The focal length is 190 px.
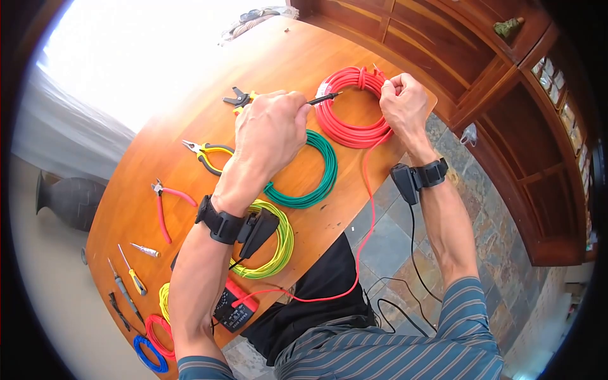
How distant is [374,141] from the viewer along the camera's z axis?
321 mm

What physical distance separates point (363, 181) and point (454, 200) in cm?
16.5

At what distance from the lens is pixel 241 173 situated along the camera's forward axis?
0.202 metres

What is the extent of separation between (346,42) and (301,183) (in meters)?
0.419

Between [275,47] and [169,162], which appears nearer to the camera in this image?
[169,162]

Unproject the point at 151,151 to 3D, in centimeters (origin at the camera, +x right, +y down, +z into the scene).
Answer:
(-40.6, -9.5, 37.8)

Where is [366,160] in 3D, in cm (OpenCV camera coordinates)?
(10.5, -4.9, 33.0)

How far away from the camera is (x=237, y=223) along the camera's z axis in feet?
0.675

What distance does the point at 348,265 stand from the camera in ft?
1.761

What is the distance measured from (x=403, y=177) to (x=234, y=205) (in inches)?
9.71

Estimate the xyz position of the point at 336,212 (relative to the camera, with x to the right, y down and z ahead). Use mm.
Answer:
(50, 41, 332)

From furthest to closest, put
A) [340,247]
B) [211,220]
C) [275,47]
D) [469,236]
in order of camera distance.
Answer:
[340,247]
[275,47]
[469,236]
[211,220]

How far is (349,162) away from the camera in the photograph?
0.343m

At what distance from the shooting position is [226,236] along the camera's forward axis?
19.8 cm

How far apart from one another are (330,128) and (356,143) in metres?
0.053

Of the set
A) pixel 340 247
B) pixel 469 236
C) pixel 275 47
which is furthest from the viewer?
pixel 340 247

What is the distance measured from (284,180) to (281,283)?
18.5 cm

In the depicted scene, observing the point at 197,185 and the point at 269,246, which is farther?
the point at 197,185

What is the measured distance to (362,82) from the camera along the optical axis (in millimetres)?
343

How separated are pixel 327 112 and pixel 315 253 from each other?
250 millimetres

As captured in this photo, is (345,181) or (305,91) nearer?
(345,181)

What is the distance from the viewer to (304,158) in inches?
13.92

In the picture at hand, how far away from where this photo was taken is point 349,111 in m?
0.367
